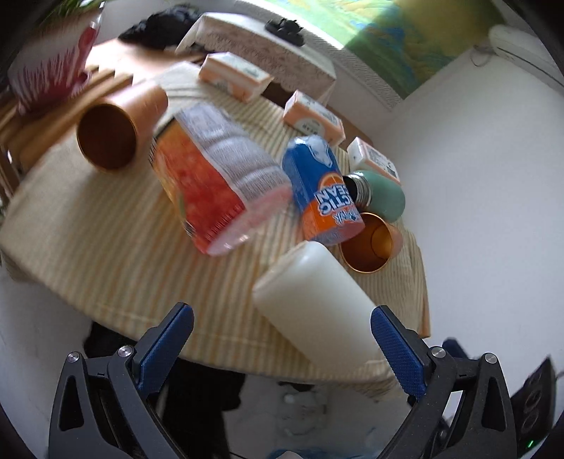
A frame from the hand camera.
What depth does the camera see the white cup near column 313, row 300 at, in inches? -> 5.5 in, roughly.
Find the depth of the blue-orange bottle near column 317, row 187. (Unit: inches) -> About 8.5 in.
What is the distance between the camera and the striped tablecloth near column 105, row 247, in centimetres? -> Depth: 12.8 cm.
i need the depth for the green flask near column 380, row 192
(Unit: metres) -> 0.265 m, roughly.
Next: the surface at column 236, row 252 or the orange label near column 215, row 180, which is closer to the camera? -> The orange label near column 215, row 180 is the nearer one.
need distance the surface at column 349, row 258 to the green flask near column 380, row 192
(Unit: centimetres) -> Best guess: 9.8 cm.
